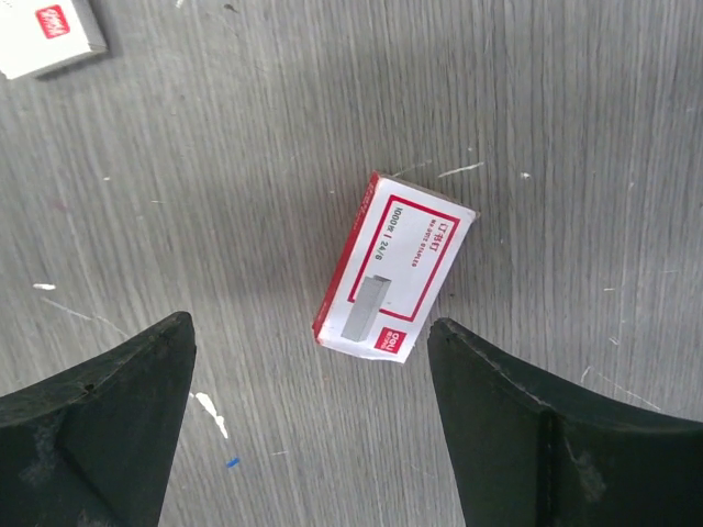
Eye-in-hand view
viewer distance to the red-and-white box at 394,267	0.175 m
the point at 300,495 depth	0.230 m
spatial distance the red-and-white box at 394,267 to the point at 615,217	0.091 m
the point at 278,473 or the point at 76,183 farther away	the point at 278,473
